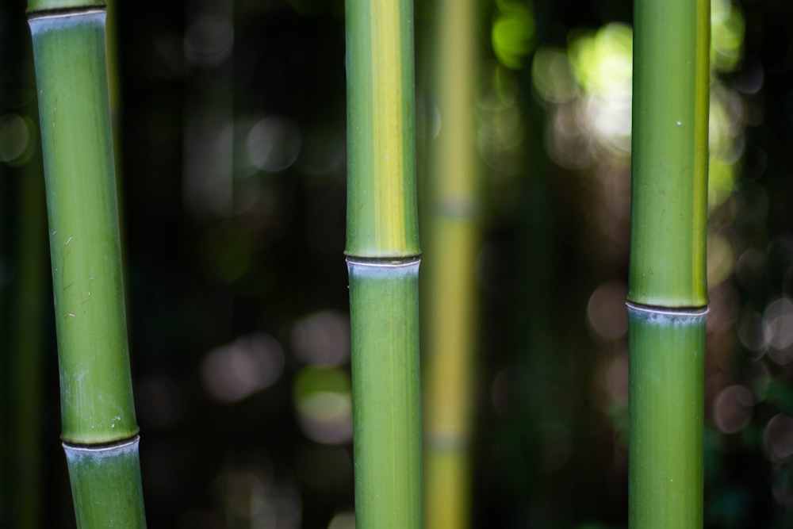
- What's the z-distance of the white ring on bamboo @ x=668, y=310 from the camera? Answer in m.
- ~0.604m.
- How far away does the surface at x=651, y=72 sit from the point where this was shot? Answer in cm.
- ~59.7cm.
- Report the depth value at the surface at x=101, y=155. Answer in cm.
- ~59.9cm.
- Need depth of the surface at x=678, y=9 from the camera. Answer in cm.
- ~59.0cm.
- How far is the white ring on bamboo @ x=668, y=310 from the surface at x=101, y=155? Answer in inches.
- ~12.6in.
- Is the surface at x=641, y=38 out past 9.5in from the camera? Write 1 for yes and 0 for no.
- 1
